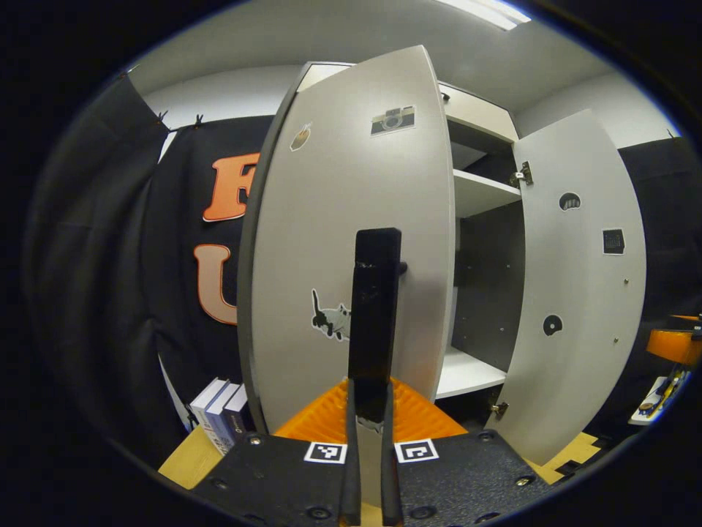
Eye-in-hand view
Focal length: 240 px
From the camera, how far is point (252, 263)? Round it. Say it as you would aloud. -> Eight inches.
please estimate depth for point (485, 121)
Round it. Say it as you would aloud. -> Twelve inches.
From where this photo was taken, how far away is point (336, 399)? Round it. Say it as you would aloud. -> Four inches.
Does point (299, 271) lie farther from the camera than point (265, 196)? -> Nope.
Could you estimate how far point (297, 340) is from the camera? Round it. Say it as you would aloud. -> Seven inches.
